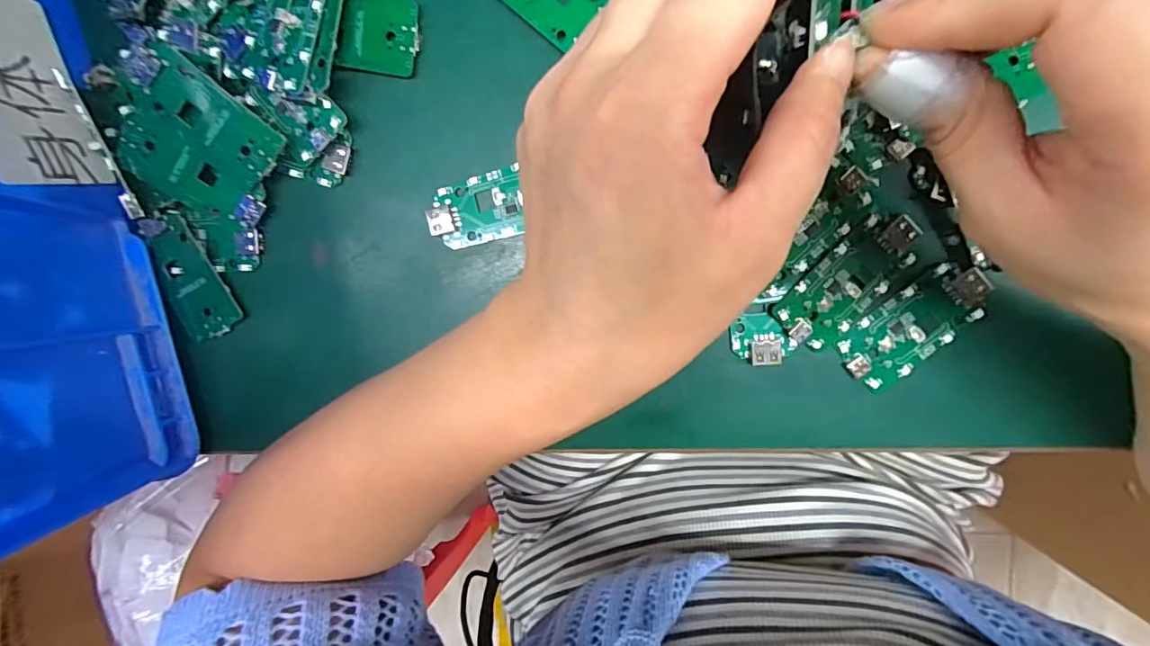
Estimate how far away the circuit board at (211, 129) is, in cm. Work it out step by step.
Edges: (121, 81), (255, 188)
True size ≈ 7.7 cm
Size in the image = √((255 - 121)² + (188 - 81)²) = 171 px
Focal length ≈ 510 px
Depth = focal length · true size / size in the image = 510 · 7.7 / 171 = 23.0 cm
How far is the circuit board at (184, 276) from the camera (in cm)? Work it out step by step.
Edges: (149, 217), (223, 335)
True size ≈ 6.8 cm
Size in the image = √((223 - 149)² + (335 - 217)²) = 139 px
Depth = focal length · true size / size in the image = 510 · 6.8 / 139 = 24.9 cm
